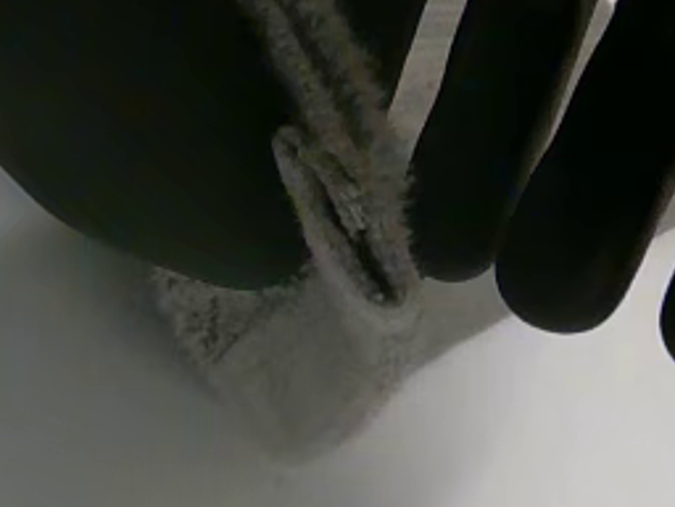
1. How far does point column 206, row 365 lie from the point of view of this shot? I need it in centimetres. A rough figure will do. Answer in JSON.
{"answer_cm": 20}
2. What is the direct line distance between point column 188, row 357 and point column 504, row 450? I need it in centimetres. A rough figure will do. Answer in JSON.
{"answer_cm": 8}
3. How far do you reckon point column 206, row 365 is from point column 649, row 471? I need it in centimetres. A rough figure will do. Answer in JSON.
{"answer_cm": 14}
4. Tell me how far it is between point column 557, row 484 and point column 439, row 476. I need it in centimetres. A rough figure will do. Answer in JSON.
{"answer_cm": 4}
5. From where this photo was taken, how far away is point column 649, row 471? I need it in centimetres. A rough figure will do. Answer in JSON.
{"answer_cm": 27}
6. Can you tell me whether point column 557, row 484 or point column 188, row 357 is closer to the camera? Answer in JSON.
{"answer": "point column 188, row 357"}
